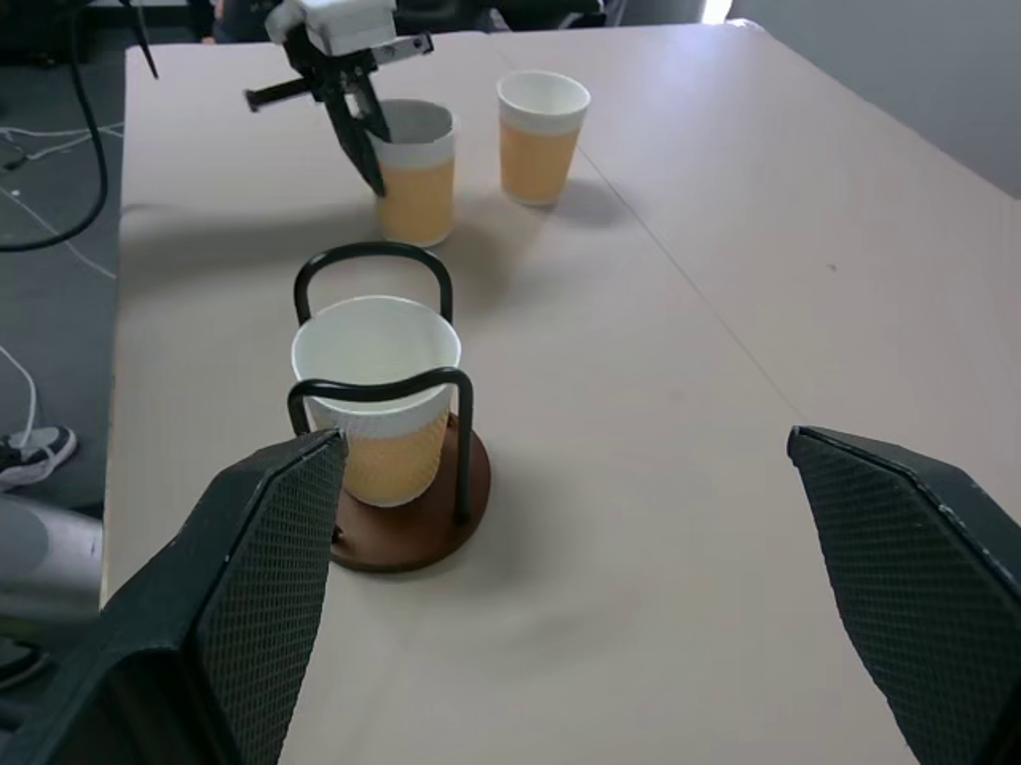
| the tan-orange paper cup seen at (544,104) length (centimeters) | 10 |
| object width the tan-orange paper cup seen at (544,104) (centimeters) | 6 |
| camera range to the tan-orange paper cup seen at (544,104) (centimeters) | 49 |
